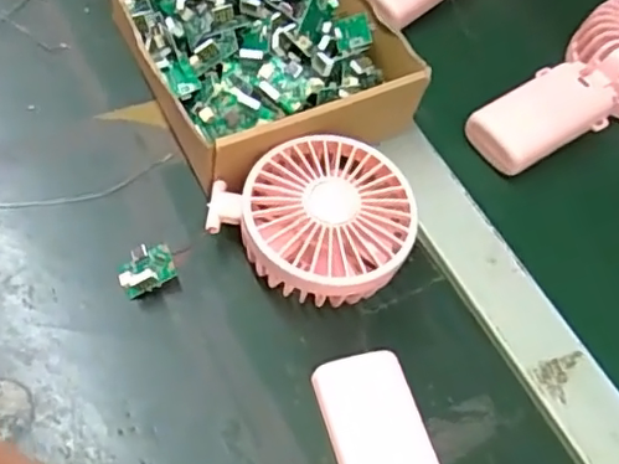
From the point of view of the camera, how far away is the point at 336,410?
0.351 m

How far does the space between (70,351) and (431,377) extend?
0.183 metres

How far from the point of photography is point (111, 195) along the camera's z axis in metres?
0.392

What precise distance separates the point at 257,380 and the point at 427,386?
86 mm

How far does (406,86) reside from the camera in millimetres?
398

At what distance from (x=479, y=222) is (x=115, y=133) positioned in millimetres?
219

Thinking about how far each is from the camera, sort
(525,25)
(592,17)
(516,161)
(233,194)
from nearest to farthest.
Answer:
(233,194) → (516,161) → (592,17) → (525,25)

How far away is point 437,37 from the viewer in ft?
1.666

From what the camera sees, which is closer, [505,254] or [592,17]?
[505,254]

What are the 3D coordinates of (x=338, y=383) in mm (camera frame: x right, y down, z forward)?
(13, 75, 356)

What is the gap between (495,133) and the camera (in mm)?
447

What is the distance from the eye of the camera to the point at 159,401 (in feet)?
1.124

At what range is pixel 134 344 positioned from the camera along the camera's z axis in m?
0.356

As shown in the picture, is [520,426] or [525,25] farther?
[525,25]

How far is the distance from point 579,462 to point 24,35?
0.403 metres

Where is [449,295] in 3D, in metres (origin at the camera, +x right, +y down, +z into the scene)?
(0.074, 0.034, 0.392)

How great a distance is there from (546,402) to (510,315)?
47mm

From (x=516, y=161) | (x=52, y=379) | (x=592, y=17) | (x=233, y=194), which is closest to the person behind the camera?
(x=52, y=379)

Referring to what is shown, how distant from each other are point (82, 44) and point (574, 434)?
1.186ft

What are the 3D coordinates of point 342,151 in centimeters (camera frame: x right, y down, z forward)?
(1.7, -4.4, 39.0)

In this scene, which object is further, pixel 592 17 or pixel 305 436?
pixel 592 17

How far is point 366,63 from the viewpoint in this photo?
409 millimetres

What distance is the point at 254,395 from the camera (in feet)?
1.159
